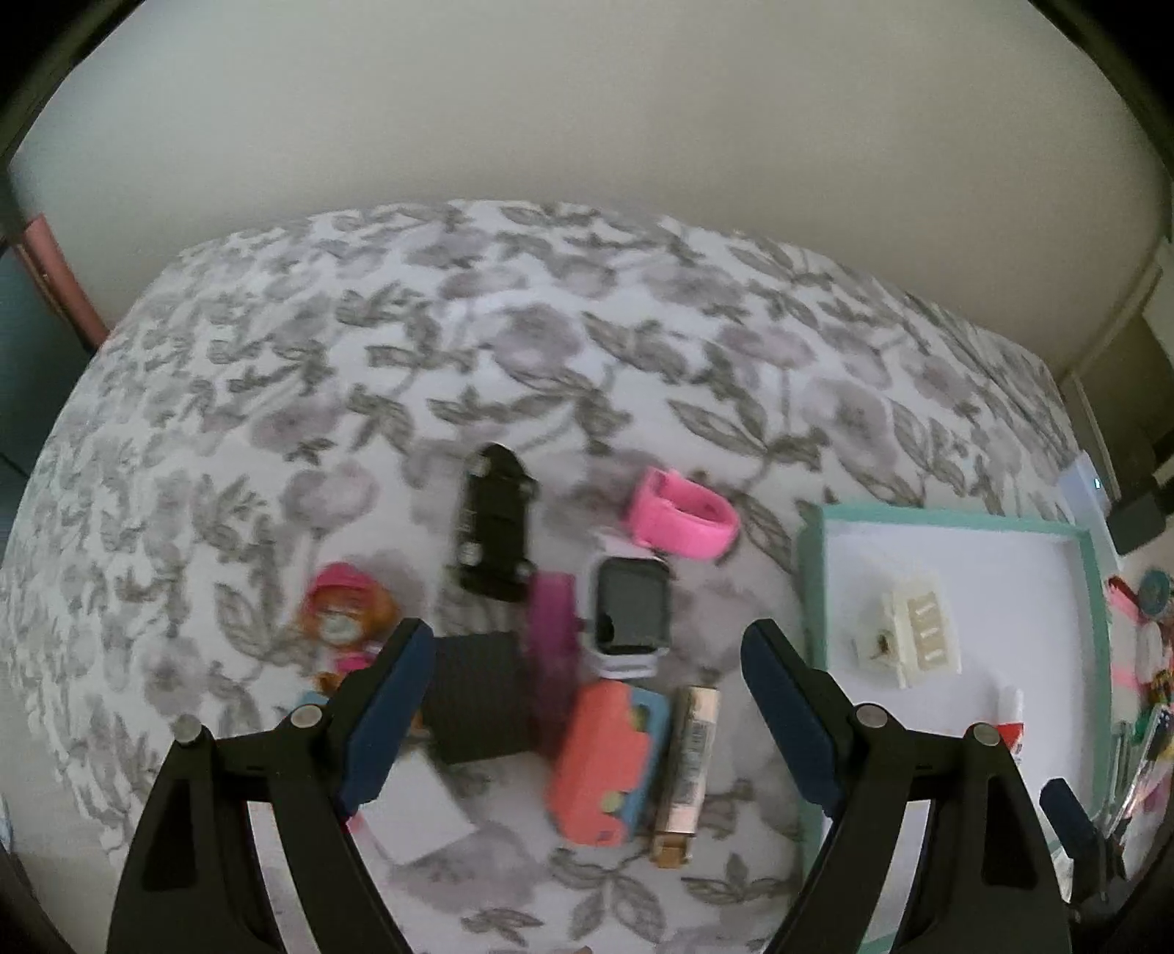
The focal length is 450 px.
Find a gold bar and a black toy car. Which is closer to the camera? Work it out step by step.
Gold bar: pixel (686, 764), depth ≈ 15.7 cm
Black toy car: pixel (495, 531), depth ≈ 19.4 cm
Depths: 15.7 < 19.4
Closer: gold bar
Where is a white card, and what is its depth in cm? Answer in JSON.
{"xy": [417, 815], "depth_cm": 14.1}
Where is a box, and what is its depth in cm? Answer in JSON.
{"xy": [811, 587], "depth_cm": 19.3}
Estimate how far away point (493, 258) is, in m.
0.32
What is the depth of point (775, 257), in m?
0.33
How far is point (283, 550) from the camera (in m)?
0.22
